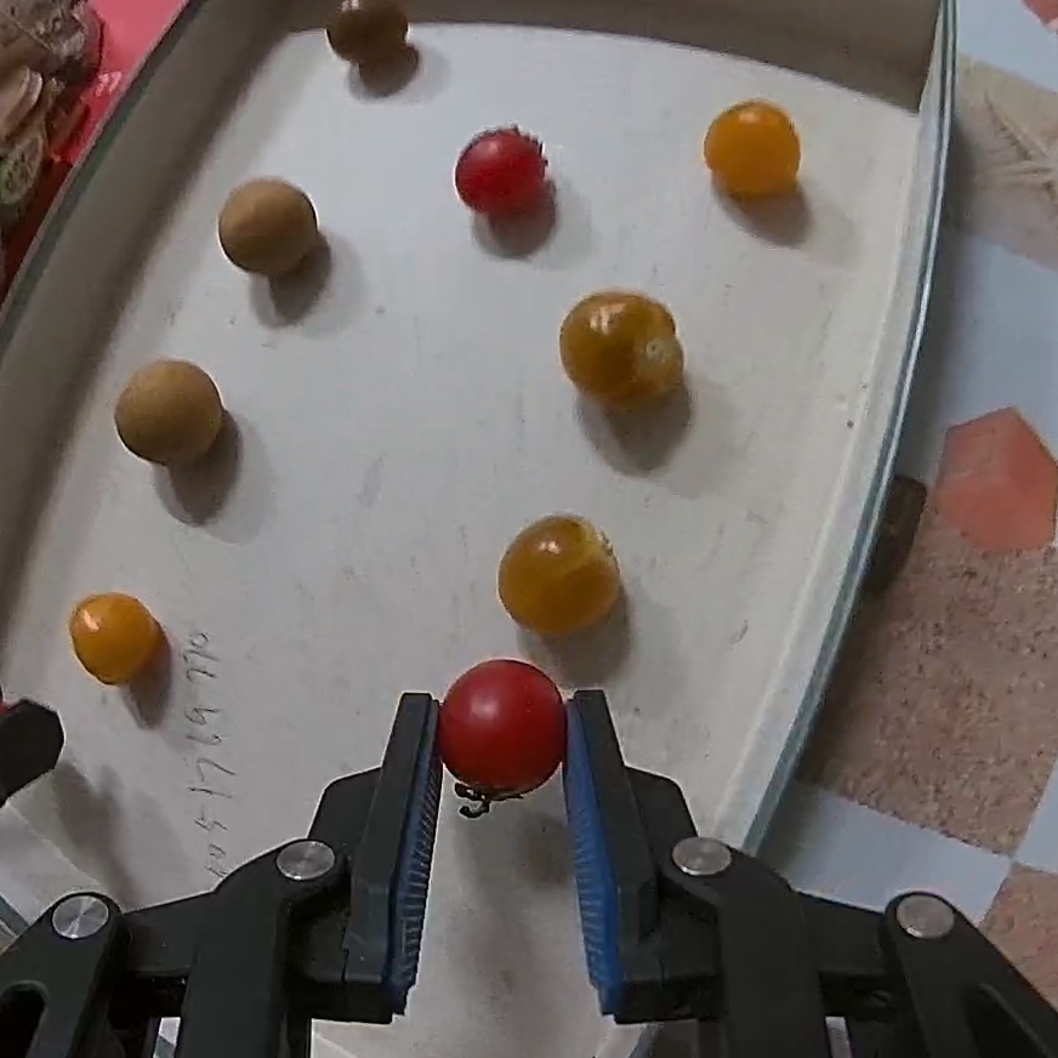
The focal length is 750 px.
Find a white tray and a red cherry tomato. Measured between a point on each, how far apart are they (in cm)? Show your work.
White tray: pixel (317, 574), depth ≈ 16.0 cm
Red cherry tomato: pixel (505, 722), depth ≈ 11.3 cm
Offset in the image plane ≈ 4.5 cm
Depth offset = 16.0 - 11.3 = 4.7 cm
Total distance = √(offset in the image plane² + depth offset²) = √(4.5² + 4.7²) = 6.5 cm
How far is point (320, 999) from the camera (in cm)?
6.6
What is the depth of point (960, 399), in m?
0.13
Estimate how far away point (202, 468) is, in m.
0.17
